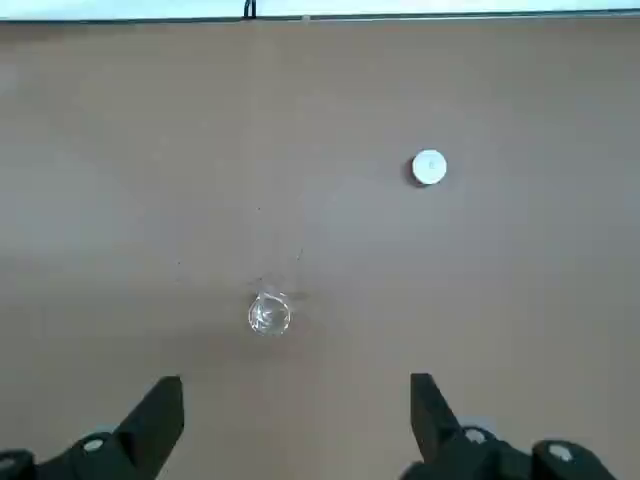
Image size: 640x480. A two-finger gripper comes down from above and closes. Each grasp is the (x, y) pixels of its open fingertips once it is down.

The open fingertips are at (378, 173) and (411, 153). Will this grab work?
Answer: No

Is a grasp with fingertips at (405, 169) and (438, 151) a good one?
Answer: Yes

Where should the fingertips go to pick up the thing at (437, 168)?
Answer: [[413, 150], [438, 187]]

